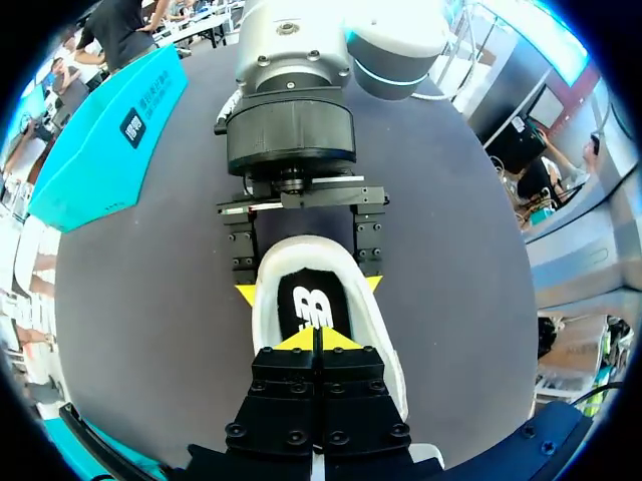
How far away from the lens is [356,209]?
15.4 centimetres

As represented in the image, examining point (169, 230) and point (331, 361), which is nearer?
point (331, 361)

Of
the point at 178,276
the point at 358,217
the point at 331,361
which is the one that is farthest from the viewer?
the point at 178,276

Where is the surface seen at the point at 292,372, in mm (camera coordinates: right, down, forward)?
(-10, 50, 73)

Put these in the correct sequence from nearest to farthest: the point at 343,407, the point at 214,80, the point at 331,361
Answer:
the point at 343,407 → the point at 331,361 → the point at 214,80

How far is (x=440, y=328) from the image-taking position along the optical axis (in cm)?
20.7

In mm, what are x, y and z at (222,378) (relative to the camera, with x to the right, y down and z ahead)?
(-103, 141, 176)

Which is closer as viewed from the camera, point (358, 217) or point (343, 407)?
point (343, 407)

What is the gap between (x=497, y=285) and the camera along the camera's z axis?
228 mm

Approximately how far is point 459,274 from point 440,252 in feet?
0.135

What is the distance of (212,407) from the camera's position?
16.2cm

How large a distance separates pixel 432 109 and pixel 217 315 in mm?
521

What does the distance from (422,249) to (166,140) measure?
0.441 meters

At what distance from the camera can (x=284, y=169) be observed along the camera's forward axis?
0.327 ft

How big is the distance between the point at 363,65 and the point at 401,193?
17.3cm

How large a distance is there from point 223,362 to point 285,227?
6.43 inches

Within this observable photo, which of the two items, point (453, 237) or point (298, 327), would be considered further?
point (453, 237)

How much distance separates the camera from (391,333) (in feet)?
0.668

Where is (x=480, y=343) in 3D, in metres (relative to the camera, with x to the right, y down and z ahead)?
(0.218, 0.132, 0.201)

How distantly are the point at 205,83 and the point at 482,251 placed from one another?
0.637 m

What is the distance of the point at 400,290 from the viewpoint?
0.219 metres

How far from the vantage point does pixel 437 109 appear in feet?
1.108

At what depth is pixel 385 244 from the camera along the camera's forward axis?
0.768 feet
